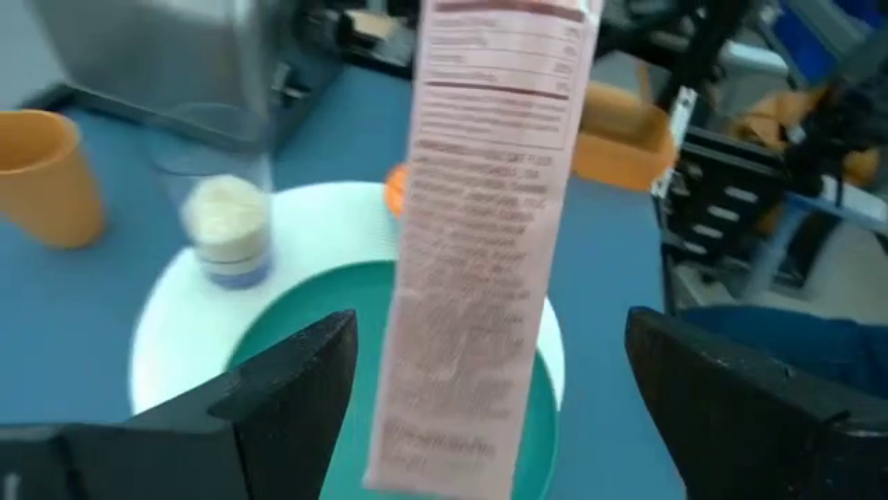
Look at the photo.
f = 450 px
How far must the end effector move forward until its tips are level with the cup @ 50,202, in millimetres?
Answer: approximately 256 millimetres
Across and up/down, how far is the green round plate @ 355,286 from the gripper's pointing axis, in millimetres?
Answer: left by 97 millimetres, down by 117 millimetres
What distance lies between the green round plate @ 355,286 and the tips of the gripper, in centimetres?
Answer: approximately 33 centimetres
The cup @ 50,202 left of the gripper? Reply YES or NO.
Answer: YES
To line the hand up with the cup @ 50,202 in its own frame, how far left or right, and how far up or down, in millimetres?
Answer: left by 334 millimetres, down by 28 millimetres
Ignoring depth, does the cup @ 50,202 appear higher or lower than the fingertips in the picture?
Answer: higher
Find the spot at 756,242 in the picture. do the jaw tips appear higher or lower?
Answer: lower
